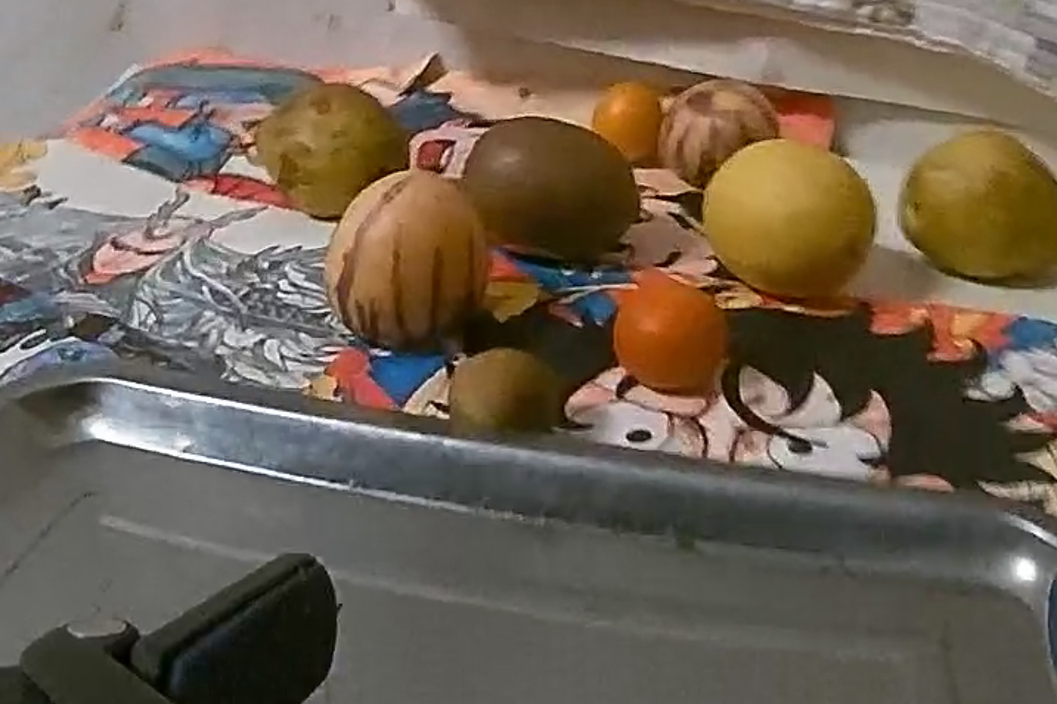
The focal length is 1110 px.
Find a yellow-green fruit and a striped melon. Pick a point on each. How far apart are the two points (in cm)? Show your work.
Yellow-green fruit: at (790, 210), depth: about 37.0 cm
Striped melon: at (412, 257), depth: about 32.1 cm
Offset in the image plane: about 11.7 cm
Depth offset = 37.0 - 32.1 = 4.9 cm
Straight-line distance = sqrt(offset in the image plane^2 + depth offset^2) = sqrt(11.7^2 + 4.9^2) = 12.7 cm
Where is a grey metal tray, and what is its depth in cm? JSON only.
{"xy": [592, 650], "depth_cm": 23.1}
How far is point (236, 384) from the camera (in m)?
0.29
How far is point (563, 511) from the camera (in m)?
0.27
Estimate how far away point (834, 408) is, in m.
0.33
